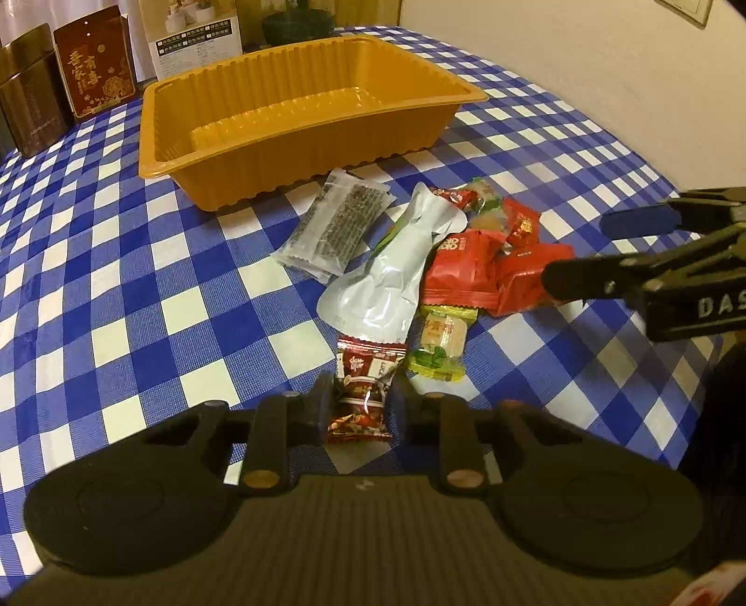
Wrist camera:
Can the hand, opened 20 millimetres, get around the white packet at pixel 320,247? True or false?
False
The white packet at pixel 320,247 or the orange plastic tray at pixel 250,125: which one is farther away from the camera? Tell me briefly.
It would be the orange plastic tray.
Kindly provide the distance between the orange plastic tray at pixel 250,125 and the white packet at pixel 320,247. Tell me briefly.
About 212 millimetres.
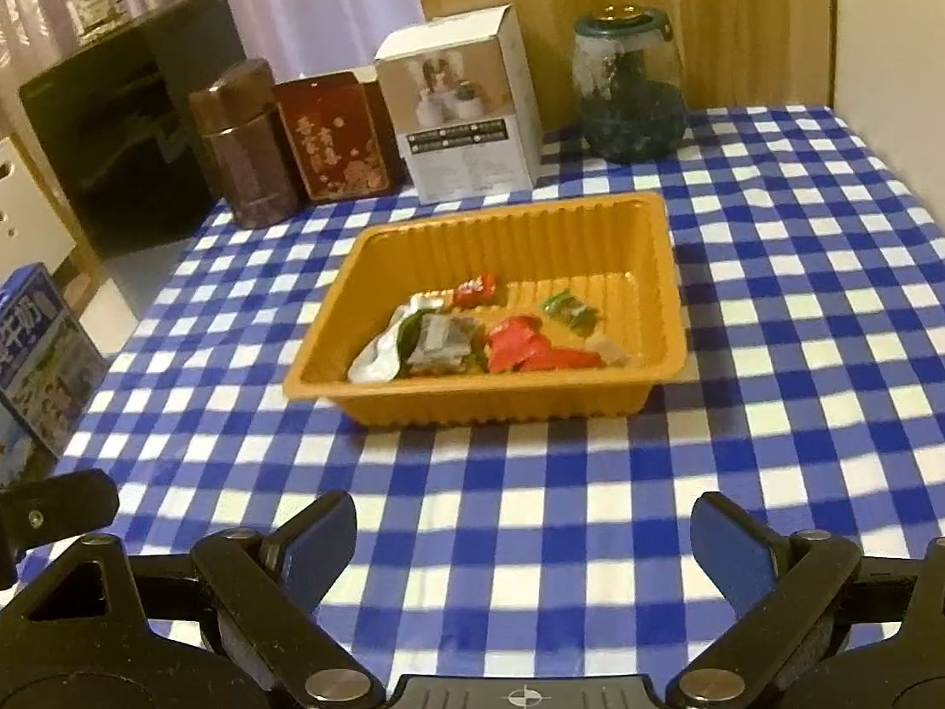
Can the hand, opened 130 millimetres, get around the orange plastic tray at pixel 603,248? True or false?
False
The blue milk carton at pixel 25,348 or the orange plastic tray at pixel 603,248: which one is farther away from the camera? Tell me briefly.
It would be the blue milk carton.
Kindly provide the distance between the orange plastic tray at pixel 603,248 and the blue milk carton at pixel 25,348. Tell me briefly.
About 922 millimetres.
